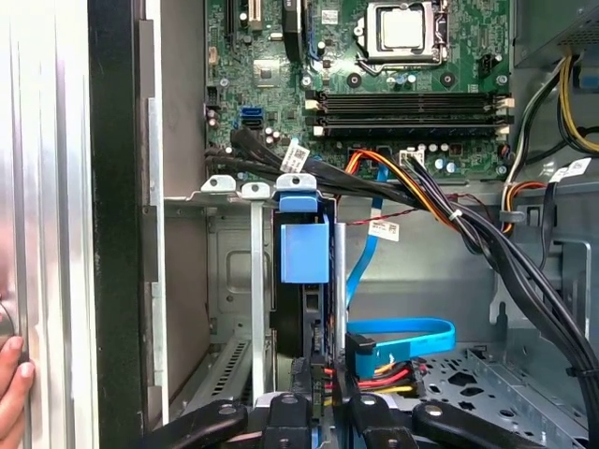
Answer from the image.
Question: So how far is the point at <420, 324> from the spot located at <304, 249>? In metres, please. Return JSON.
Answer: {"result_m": 0.086}

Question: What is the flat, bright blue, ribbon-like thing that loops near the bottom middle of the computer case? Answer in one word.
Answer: cable

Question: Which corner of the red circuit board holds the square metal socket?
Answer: The circuit board is green, not red, and the socket is near its top right.

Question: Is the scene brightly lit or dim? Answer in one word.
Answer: bright

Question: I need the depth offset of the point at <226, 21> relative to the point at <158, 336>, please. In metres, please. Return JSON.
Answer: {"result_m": 0.139}

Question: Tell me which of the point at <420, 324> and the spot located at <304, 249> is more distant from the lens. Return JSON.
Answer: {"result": "point at <420, 324>"}

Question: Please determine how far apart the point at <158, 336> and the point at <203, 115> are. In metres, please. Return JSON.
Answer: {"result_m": 0.194}

